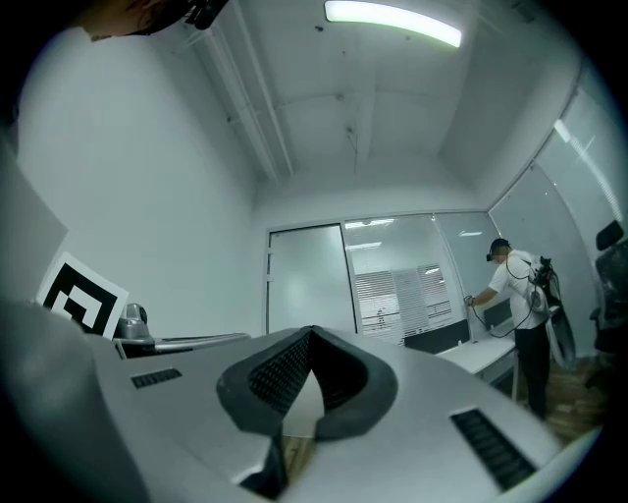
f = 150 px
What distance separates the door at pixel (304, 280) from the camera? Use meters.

1.52 metres

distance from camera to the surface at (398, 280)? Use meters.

1.37 metres

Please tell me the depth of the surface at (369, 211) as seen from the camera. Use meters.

1.70 metres

